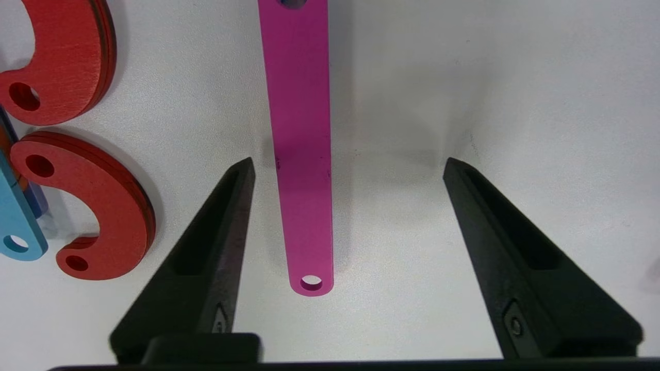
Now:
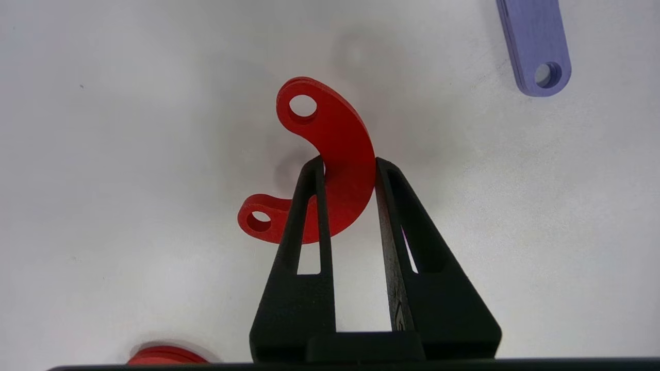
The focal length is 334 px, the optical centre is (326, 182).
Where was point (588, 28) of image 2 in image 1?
out of view
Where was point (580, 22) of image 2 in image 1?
out of view
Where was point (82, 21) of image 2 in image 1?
out of view
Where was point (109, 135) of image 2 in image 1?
out of view
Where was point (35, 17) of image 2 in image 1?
out of view
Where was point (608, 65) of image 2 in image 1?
out of view
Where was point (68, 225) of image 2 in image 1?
out of view
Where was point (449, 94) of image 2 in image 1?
out of view
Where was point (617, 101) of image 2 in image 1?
out of view
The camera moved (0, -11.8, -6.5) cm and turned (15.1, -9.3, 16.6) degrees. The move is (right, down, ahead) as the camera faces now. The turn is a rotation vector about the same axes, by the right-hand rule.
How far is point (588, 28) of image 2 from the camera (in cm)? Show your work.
Match in image 1: out of view, so can't triangulate
Estimated depth ≈ 13.0 cm
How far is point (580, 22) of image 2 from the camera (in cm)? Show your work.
Match in image 1: out of view, so can't triangulate
Estimated depth ≈ 12.9 cm
